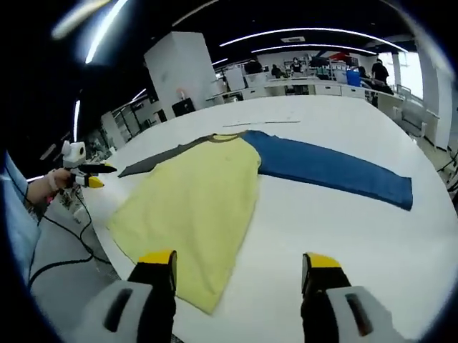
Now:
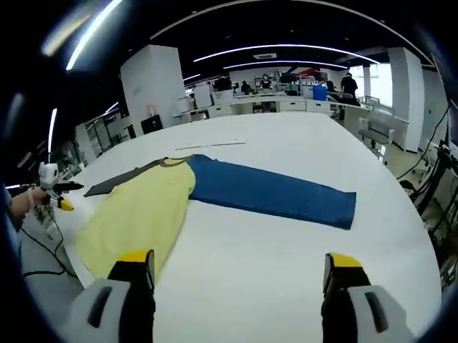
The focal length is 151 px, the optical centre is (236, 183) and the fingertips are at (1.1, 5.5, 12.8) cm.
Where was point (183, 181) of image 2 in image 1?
[245, 156]
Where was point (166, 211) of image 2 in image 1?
[231, 185]
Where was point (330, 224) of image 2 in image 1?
[396, 204]
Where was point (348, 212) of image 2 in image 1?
[407, 195]
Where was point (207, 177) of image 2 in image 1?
[272, 152]
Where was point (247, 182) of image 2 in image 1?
[315, 159]
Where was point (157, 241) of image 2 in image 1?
[225, 218]
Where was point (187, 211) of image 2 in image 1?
[259, 186]
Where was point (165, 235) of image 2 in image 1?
[236, 211]
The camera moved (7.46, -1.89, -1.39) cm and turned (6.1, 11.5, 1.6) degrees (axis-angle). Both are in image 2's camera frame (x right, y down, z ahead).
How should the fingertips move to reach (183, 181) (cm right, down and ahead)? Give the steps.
Match in image 1: (245, 156)
Lens distortion: too large to triangulate
Depth ≈ 33.4 cm
Right of the camera ≈ -12.3 cm
Down from the camera ≈ -0.4 cm
From the fingertips = (right, down, depth) - fingertips = (-12.3, -0.4, 33.4) - (1.1, 5.5, 12.8) = (-13.4, -5.9, 20.6) cm
Between the fingers? no
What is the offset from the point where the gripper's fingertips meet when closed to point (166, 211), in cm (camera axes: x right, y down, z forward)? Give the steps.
Match in image 1: (231, 185)
Lens distortion: too large to triangulate
Depth ≈ 26.2 cm
Right of the camera ≈ -13.4 cm
Down from the camera ≈ 5.2 cm
From the fingertips = (right, down, depth) - fingertips = (-13.4, 5.2, 26.2) - (1.1, 5.5, 12.8) = (-14.5, -0.3, 13.4) cm
Between the fingers? no
